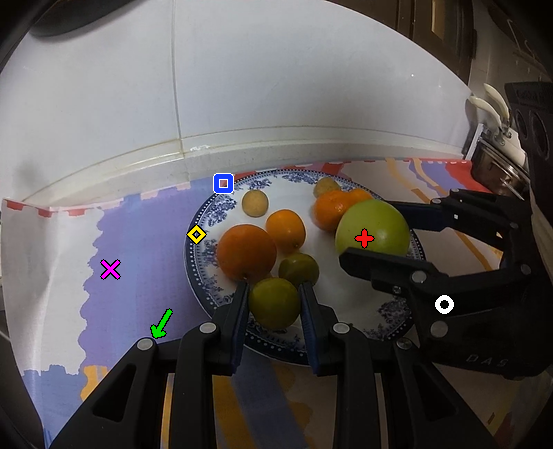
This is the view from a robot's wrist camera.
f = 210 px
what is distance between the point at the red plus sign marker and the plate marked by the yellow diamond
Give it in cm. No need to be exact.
13

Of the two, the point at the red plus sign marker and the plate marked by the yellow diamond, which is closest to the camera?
point at the red plus sign marker

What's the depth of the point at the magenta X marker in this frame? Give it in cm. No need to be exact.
15

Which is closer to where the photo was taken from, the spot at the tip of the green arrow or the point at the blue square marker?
spot at the tip of the green arrow

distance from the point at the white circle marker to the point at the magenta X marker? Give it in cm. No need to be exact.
24

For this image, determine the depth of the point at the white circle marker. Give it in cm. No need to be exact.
6

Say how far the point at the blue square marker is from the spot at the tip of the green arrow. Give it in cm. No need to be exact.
18

